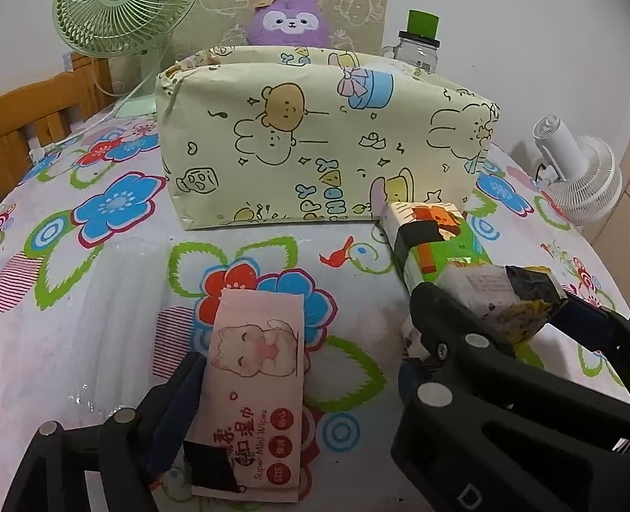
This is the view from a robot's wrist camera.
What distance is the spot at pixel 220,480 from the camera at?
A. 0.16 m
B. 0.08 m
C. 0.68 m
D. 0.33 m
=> B
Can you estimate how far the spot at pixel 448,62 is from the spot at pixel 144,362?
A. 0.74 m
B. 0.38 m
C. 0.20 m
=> A
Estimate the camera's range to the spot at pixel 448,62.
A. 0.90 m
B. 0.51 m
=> B
